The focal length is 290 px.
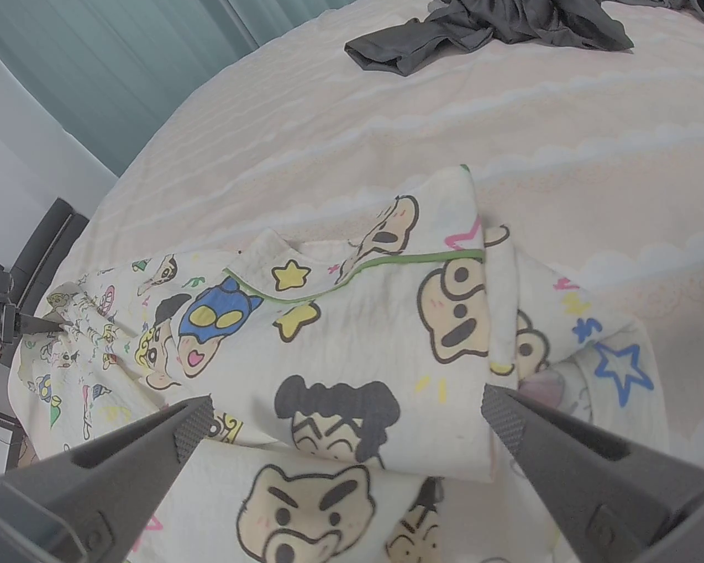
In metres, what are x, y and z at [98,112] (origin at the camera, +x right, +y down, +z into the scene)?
(-1.759, -1.135, 1.330)

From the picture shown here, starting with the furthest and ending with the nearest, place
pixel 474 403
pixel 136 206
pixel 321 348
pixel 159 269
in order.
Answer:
pixel 136 206 → pixel 159 269 → pixel 321 348 → pixel 474 403

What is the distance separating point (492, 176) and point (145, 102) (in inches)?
84.40

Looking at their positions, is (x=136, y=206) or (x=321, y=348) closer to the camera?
(x=321, y=348)

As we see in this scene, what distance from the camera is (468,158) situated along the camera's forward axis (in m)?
0.163

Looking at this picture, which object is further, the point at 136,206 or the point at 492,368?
the point at 136,206

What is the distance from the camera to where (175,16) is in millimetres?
935

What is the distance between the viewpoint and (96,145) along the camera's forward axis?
1552mm

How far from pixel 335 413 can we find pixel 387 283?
0.052 metres

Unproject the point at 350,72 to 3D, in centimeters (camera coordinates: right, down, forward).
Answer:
(0.0, -26.8, 31.3)

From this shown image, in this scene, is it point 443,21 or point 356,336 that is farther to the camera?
point 443,21

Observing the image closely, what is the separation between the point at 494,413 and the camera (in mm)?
80

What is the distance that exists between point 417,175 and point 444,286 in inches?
3.86

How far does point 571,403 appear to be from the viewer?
8.2cm

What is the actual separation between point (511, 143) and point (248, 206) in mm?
213

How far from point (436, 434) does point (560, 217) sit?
0.116 meters

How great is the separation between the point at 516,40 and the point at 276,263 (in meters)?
0.324

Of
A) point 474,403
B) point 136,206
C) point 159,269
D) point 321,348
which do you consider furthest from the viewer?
point 136,206

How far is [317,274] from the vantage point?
153mm

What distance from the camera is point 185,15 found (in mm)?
940

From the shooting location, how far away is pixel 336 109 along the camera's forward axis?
266 mm

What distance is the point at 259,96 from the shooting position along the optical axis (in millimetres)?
444

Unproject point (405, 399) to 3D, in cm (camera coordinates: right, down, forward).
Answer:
(1.9, 4.2, 9.6)
